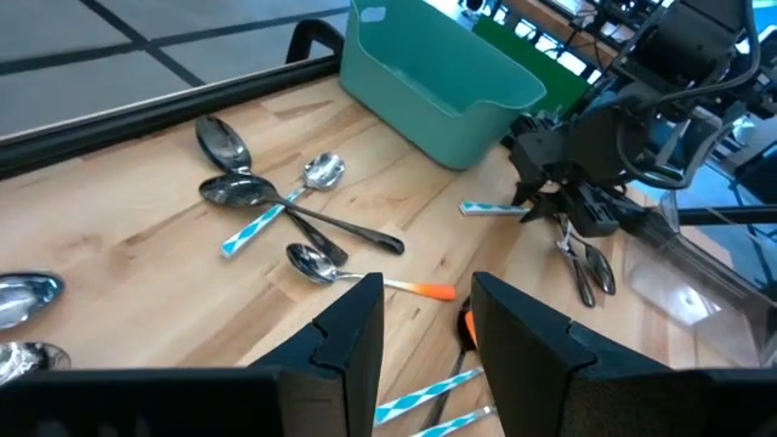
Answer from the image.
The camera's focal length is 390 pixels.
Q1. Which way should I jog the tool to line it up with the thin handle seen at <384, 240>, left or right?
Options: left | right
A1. left

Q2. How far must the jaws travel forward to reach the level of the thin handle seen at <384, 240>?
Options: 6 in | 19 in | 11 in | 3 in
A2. 11 in

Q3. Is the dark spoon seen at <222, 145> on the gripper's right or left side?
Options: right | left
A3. left

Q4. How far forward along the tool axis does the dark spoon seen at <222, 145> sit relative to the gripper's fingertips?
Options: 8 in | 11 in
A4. 11 in

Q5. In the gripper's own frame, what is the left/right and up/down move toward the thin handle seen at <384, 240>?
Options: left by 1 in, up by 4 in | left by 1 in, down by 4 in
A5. left by 1 in, down by 4 in

